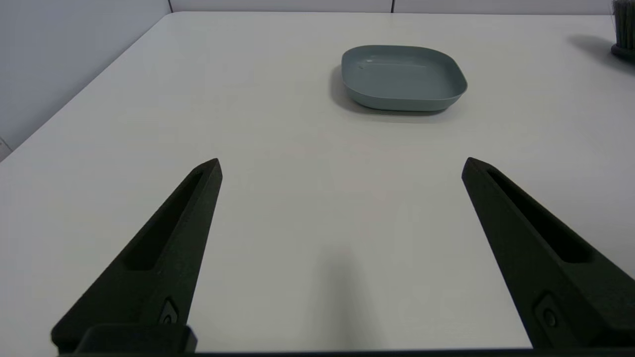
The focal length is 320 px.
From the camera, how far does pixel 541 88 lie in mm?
382

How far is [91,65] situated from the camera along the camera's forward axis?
0.41 m

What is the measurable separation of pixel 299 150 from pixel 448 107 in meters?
0.18

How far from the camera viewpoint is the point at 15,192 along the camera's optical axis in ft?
0.84

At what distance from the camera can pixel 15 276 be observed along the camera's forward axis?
7.91 inches

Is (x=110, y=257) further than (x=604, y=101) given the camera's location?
No

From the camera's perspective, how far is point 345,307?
0.611 ft

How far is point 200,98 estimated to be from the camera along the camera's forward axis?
36.4 cm

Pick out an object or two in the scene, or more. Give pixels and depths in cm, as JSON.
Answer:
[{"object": "grey-blue plate", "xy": [403, 76], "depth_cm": 38.9}]

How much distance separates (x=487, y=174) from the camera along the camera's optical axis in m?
0.11

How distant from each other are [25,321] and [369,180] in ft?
0.78

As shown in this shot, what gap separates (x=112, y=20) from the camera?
43.8cm

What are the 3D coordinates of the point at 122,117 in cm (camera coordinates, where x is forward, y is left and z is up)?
(33.6, 21.2, 6.9)

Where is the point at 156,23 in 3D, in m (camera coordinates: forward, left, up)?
(0.549, 0.288, 0.277)

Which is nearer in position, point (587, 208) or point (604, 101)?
point (587, 208)

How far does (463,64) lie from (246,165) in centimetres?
33.4

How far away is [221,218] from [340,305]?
0.11m

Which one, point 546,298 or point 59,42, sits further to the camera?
point 59,42
